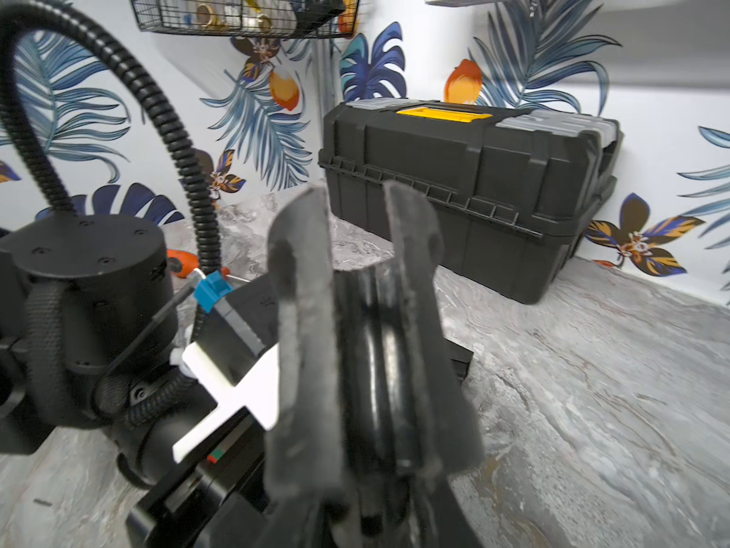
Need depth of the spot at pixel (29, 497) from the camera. 9.0 in.
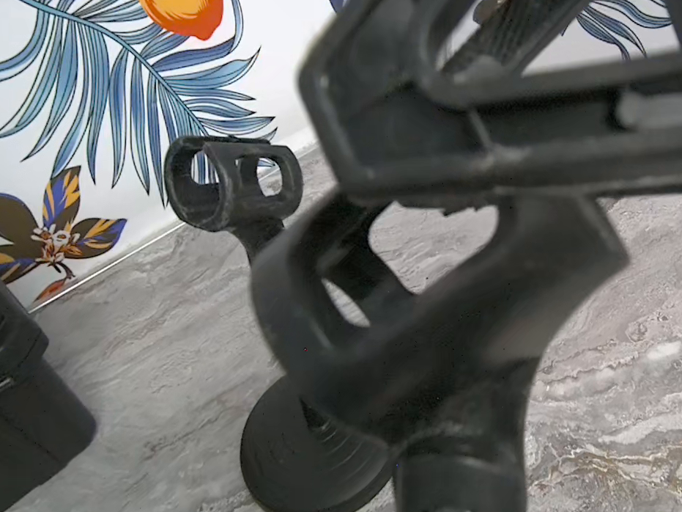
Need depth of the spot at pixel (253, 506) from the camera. 13.6 in.
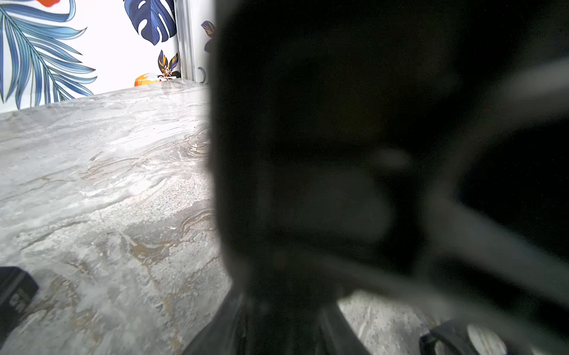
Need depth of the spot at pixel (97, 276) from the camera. 5.8 in.
